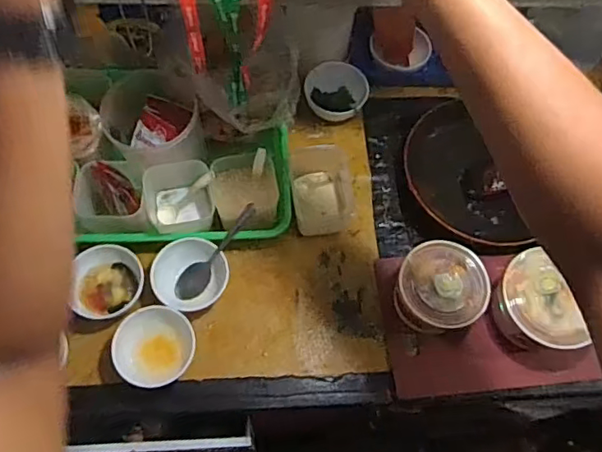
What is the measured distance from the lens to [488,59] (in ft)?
1.190

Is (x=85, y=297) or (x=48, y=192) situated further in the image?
(x=85, y=297)

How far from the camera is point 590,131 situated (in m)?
0.342

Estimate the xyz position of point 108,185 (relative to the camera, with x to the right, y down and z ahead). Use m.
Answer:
(-0.241, -0.051, 0.690)

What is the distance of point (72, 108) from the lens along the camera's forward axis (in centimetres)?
67.2

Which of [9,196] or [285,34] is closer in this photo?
[9,196]

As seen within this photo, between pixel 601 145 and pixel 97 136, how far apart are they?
1.845 feet

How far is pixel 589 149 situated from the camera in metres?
0.343

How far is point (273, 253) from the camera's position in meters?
0.733

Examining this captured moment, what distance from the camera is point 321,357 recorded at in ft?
2.268

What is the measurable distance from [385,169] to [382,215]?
0.232 ft

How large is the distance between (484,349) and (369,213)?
23.4 cm

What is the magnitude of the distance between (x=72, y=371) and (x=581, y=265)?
0.557m

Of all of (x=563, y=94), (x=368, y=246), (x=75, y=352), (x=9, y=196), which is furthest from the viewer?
(x=368, y=246)

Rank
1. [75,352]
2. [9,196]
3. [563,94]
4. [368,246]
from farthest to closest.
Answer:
1. [368,246]
2. [75,352]
3. [563,94]
4. [9,196]

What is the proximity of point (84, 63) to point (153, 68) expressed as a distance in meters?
0.090

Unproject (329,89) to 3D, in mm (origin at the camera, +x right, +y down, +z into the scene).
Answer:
(43, -204, 823)

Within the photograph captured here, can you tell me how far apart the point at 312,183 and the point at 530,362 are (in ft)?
1.177

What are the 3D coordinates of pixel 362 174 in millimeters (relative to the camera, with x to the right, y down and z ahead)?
(89, -74, 799)

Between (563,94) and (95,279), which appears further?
(95,279)

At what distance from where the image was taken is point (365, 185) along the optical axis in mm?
793

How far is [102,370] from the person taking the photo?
0.662m

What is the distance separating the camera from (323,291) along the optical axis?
729mm
